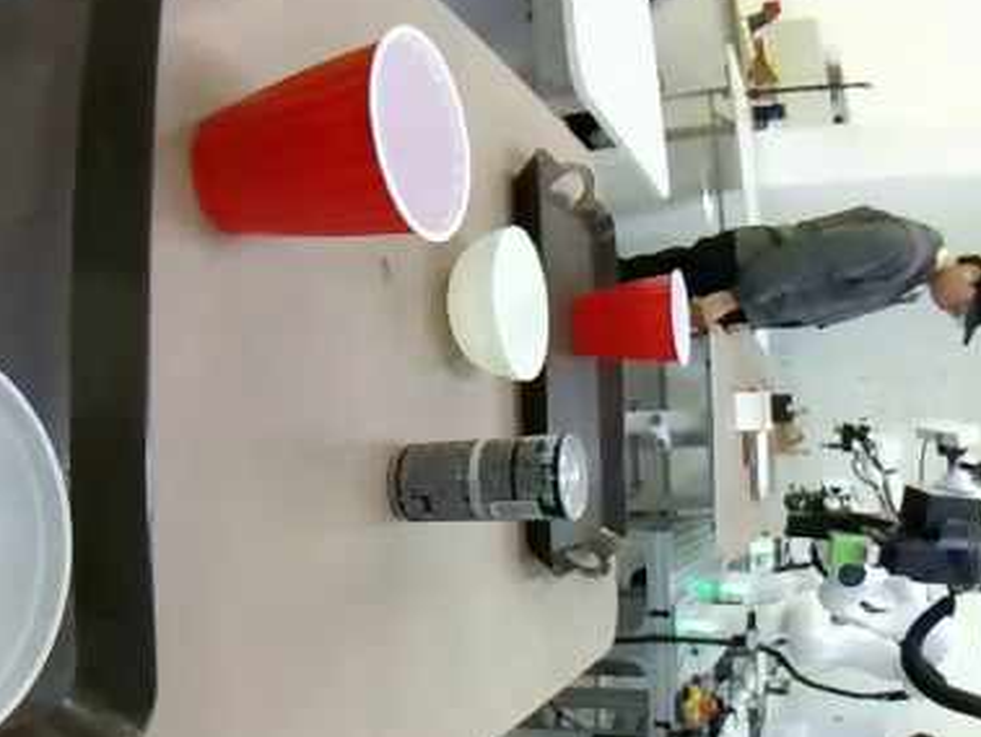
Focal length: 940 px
the can seen at 496,478 how wide
5 centimetres
Estimate the actual length of the can seen at 496,478.
12 centimetres
Depth-wise, the can seen at 496,478 or the red cup seen at 349,149: which comes first?
the red cup
How far is the can seen at 496,478 from the red cup seen at 349,149?
24 centimetres
